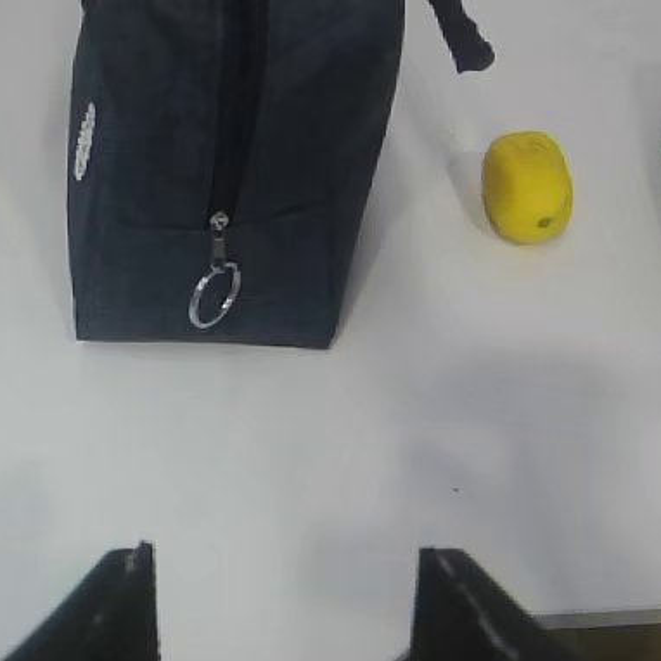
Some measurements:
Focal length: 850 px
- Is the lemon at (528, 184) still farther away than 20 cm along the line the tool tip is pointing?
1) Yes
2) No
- 1
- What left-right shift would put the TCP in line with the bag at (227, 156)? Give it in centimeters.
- Left: 2.0 cm.
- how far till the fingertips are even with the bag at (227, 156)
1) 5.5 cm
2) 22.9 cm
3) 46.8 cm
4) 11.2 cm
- 2
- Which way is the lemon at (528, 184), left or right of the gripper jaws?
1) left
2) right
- 2
